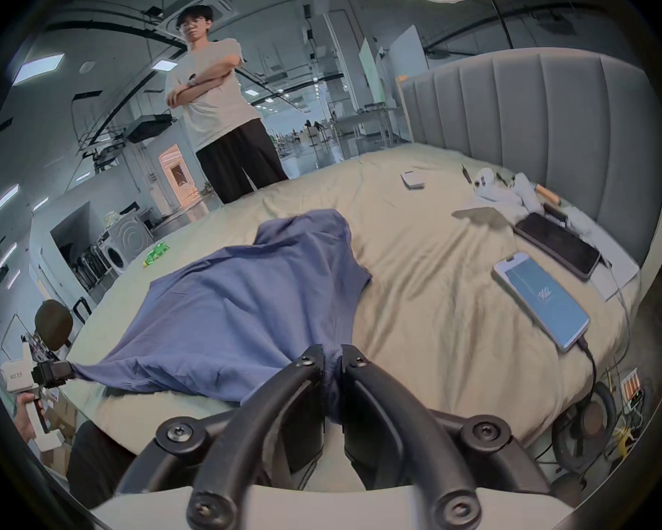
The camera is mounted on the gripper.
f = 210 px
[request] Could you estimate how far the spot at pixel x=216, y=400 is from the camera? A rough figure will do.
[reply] Around 0.20 m.
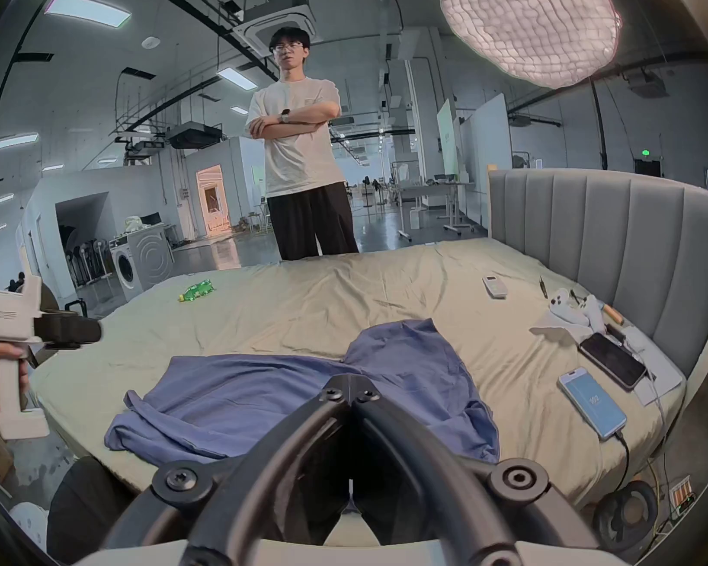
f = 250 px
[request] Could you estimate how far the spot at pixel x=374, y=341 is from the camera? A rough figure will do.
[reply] Around 0.50 m.
